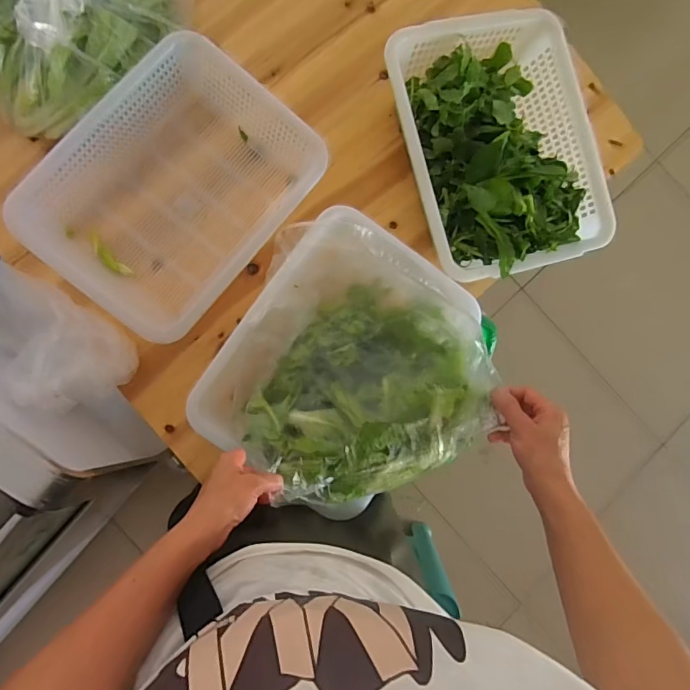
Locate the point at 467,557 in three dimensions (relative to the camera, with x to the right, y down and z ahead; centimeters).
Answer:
(31.1, 54.1, 121.9)

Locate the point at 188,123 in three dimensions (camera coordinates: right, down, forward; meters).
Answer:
(-0.212, -0.300, 0.620)

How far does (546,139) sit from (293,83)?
14.78 inches

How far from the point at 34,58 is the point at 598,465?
5.472ft

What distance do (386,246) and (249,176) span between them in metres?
0.239

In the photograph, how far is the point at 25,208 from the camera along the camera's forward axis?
1.687 feet

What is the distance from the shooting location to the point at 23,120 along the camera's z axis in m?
0.550

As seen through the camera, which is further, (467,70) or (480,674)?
(467,70)

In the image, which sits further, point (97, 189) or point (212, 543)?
point (97, 189)

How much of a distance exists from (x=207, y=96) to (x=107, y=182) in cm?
18.3

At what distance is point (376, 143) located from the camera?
676mm

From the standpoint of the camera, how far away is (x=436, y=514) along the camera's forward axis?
1.257 metres

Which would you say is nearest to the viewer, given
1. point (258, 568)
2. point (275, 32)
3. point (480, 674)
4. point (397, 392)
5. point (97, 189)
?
point (480, 674)

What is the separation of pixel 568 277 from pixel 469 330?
1.279 m

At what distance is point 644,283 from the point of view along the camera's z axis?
1.456 metres

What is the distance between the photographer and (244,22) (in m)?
0.646

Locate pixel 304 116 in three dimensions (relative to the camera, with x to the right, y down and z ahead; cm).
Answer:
(-5.8, -32.7, 65.6)

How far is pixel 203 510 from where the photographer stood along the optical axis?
1.312 feet

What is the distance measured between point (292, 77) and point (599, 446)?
1401 millimetres

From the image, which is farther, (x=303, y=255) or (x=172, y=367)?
(x=172, y=367)

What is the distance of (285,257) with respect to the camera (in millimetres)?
552

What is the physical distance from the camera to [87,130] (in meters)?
0.535

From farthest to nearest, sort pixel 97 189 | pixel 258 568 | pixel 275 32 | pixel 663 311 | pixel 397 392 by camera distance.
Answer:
1. pixel 663 311
2. pixel 275 32
3. pixel 97 189
4. pixel 397 392
5. pixel 258 568
